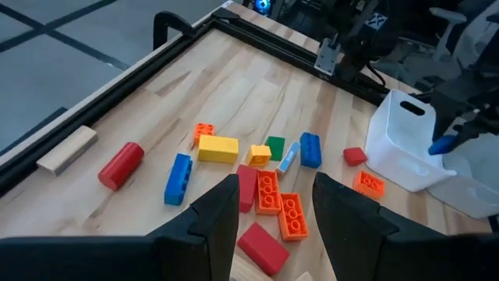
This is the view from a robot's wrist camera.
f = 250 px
Please indicate whether the blue brick located at column 175, row 187 is to the left or right of the robot's gripper in the image. Return JSON.
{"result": "left"}
Hey, quick one: is the wooden block located at column 65, row 153 or the orange brick located at column 293, row 227 farther from the gripper's fingertips? Return JSON.
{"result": "wooden block"}
The wooden block located at column 65, row 153 is where the red block located at column 262, row 248 has to end up. Which way does it move, left or right? Return JSON.
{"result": "left"}
Is the red block located at column 262, row 248 down or up from the blue brick located at column 175, row 187 as it appears in the image? Return JSON.
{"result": "down"}
